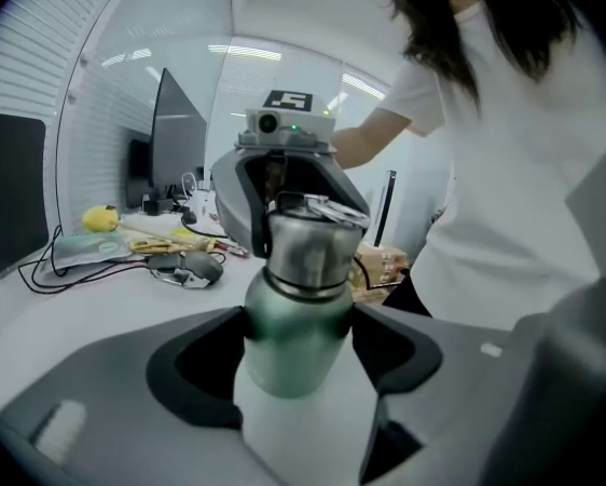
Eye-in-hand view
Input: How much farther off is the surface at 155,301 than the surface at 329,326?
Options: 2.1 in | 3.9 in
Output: 2.1 in
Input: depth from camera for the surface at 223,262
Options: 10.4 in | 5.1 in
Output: 10.4 in
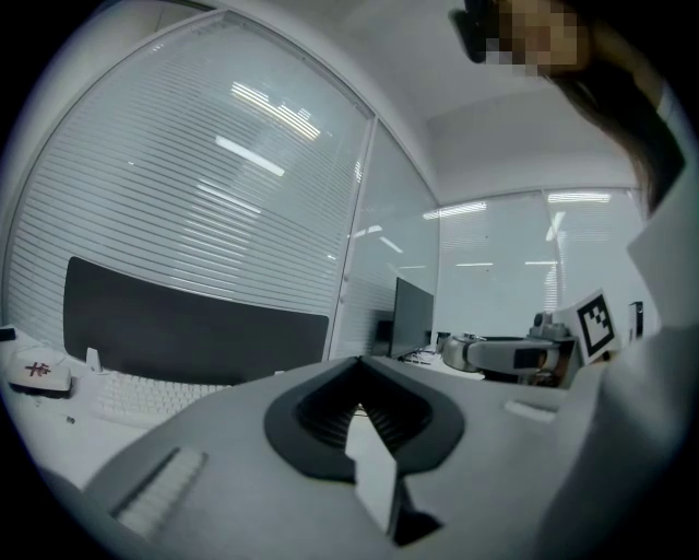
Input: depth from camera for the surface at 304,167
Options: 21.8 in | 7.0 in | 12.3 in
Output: 21.8 in
